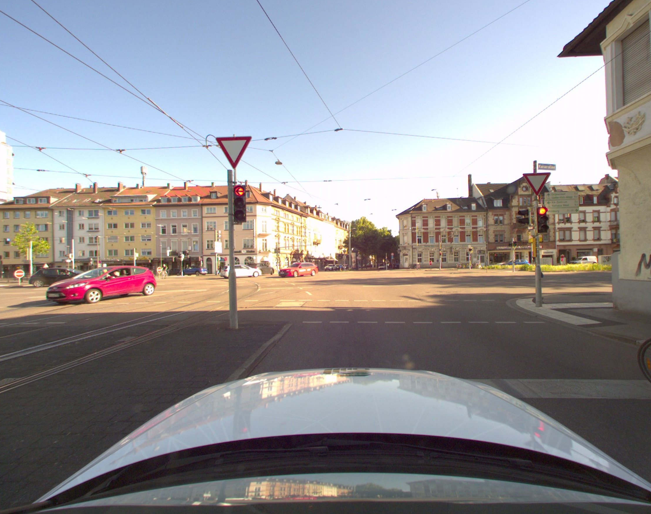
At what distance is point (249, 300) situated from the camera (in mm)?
11165

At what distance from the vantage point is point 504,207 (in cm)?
5480

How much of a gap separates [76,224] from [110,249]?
8.69 meters

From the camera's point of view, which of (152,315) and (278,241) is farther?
(278,241)

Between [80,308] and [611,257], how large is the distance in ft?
55.2

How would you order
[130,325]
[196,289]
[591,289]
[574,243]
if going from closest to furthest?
1. [130,325]
2. [591,289]
3. [196,289]
4. [574,243]

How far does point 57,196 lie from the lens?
6639 centimetres

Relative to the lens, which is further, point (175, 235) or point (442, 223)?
point (175, 235)

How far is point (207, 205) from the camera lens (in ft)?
197

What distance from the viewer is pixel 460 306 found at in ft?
29.5

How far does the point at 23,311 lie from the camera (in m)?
10.2

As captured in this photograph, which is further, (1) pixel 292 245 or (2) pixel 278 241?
(2) pixel 278 241

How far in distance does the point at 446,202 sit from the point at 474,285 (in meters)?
49.1

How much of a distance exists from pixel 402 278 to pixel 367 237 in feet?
152

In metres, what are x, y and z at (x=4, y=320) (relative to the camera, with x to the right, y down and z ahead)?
(-9.09, 1.79, 8.64)

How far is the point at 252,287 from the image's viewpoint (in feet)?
56.3

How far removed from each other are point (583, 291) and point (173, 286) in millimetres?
23560

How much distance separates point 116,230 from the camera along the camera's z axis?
202 feet

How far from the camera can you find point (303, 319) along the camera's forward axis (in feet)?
24.4

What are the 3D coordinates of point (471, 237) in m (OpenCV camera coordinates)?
(29.80, -4.00, 55.81)

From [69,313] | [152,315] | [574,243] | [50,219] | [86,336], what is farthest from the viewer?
[50,219]

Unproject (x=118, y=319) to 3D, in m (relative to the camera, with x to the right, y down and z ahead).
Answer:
(-5.51, 1.65, 7.93)

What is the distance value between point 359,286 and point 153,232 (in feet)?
192
